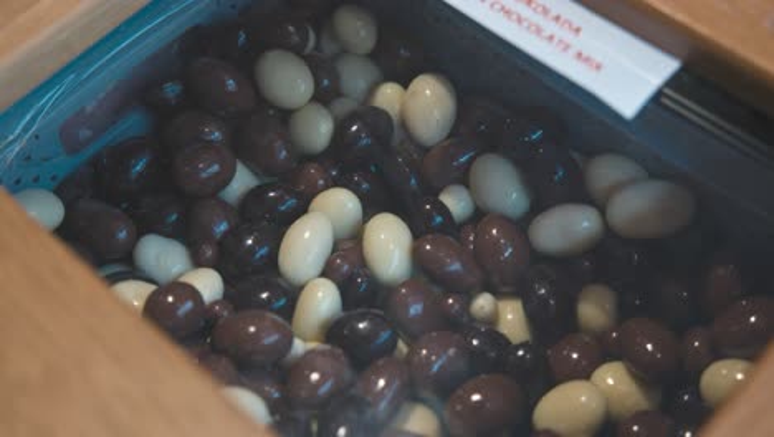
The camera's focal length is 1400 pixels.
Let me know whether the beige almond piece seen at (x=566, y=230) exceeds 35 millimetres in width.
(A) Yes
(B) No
(B) No
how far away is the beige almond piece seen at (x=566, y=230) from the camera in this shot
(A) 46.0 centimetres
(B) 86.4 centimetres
(A) 46.0 centimetres
